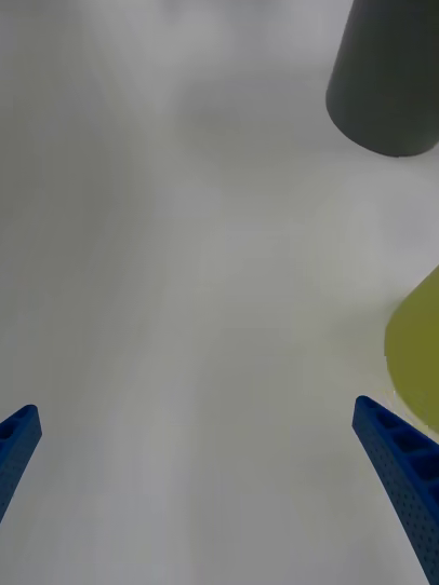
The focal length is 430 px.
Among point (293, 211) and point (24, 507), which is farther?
point (293, 211)

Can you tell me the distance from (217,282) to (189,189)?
0.118 m

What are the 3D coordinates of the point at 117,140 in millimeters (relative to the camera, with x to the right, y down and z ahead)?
(-119, -177, 488)

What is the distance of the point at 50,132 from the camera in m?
0.482

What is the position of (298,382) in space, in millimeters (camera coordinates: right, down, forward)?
(74, 84, 399)

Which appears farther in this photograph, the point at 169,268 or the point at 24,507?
the point at 169,268

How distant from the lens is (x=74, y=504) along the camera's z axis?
0.331m

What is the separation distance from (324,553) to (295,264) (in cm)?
26.3

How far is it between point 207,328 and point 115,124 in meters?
0.275

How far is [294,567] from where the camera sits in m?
0.340

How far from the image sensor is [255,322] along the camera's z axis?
1.373 ft

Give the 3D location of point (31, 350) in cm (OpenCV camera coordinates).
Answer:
(-16.9, 5.2, 37.5)

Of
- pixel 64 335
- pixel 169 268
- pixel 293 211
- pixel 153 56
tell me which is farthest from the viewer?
pixel 153 56

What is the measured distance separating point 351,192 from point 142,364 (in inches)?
12.17

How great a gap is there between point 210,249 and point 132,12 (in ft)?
1.304

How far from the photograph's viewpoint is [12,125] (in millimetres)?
481

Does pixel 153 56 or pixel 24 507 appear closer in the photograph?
pixel 24 507

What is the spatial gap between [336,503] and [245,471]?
81 mm

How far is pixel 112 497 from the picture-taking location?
338 millimetres

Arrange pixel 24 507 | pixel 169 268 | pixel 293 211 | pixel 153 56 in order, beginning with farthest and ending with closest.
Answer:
pixel 153 56 > pixel 293 211 > pixel 169 268 > pixel 24 507

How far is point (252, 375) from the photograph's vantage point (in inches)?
15.64

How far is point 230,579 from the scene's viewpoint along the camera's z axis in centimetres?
32.9

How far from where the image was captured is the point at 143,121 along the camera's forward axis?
0.506 metres
